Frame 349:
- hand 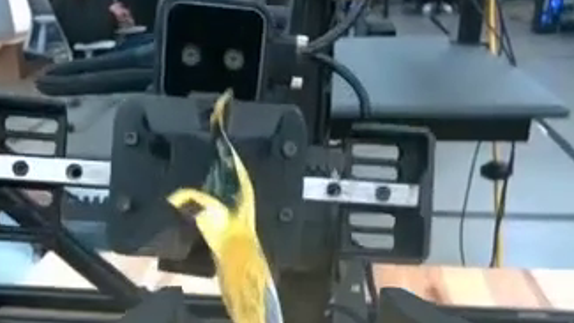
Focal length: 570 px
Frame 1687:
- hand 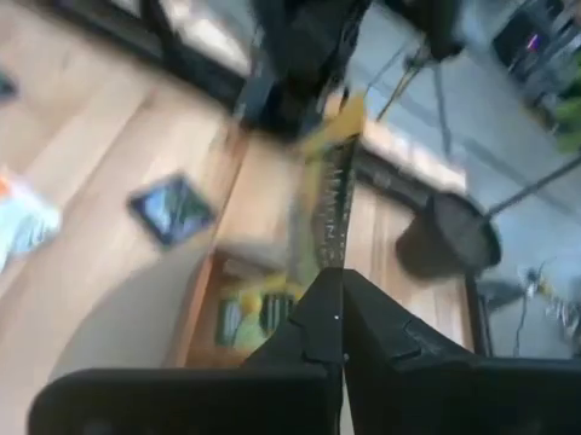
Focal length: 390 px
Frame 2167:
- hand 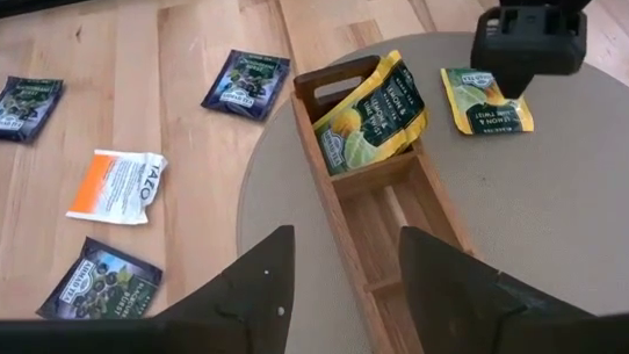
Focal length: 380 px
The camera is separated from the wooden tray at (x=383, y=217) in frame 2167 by 29.1 centimeters.
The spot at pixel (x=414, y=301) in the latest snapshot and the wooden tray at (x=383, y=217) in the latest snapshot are 20.0 centimeters apart.
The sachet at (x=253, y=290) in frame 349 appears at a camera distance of 11.5 centimeters.
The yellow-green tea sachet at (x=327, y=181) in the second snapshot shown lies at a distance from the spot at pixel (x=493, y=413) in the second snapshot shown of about 9.5 centimeters.
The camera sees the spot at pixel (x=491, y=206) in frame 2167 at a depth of 29.6 centimeters.
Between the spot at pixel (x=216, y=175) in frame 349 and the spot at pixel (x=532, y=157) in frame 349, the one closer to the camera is the spot at pixel (x=216, y=175) in frame 349.
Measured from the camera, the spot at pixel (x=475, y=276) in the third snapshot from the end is 69.6 centimeters away.
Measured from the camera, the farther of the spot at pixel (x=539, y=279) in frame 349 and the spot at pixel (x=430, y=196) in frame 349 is the spot at pixel (x=539, y=279) in frame 349.
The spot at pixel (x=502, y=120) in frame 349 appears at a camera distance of 87.6 centimeters.
